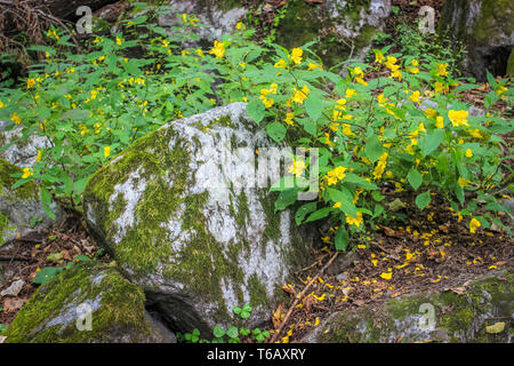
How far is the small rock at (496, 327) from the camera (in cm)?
189.5
